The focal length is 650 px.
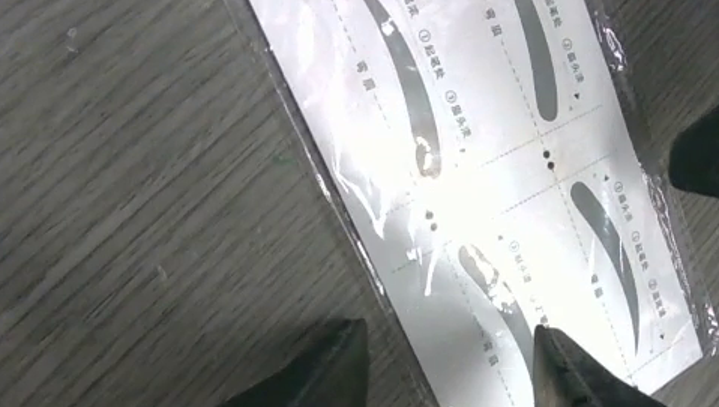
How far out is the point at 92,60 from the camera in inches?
5.44

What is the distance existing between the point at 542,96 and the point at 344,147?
5.4 cm

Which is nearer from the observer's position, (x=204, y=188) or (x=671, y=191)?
(x=204, y=188)

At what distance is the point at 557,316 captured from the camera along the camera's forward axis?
0.547ft

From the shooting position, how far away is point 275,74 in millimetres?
147

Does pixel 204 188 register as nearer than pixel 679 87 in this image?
Yes

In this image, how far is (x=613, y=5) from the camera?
6.75 inches

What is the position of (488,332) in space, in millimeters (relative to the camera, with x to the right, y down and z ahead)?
(33, 33, 161)

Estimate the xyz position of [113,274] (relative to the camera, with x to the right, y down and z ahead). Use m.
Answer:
(-0.049, 0.015, 0.138)

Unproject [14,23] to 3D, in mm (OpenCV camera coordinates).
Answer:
(-63, -33, 135)

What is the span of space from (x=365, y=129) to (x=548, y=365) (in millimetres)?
68

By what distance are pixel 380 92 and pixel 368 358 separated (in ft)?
0.203

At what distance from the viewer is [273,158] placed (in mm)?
147

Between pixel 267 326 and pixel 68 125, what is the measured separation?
5.6 cm

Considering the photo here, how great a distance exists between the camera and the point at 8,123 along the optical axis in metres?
0.134

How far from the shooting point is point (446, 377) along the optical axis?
0.158 m

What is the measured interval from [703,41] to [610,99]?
38 millimetres

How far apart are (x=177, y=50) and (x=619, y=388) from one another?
0.108 m

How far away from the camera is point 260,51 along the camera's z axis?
147 mm

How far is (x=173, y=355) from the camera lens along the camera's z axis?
141 millimetres

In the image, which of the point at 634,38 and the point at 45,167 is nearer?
the point at 45,167
